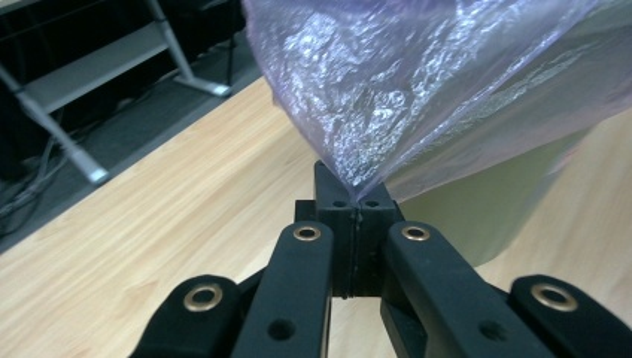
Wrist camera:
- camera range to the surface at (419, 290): 61 mm
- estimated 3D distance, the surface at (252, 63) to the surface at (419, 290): 2147 mm
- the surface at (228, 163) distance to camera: 384 mm
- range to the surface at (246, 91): 502 mm
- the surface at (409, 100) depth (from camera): 110 mm
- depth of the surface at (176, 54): 1868 mm
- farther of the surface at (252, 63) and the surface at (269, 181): The surface at (252, 63)
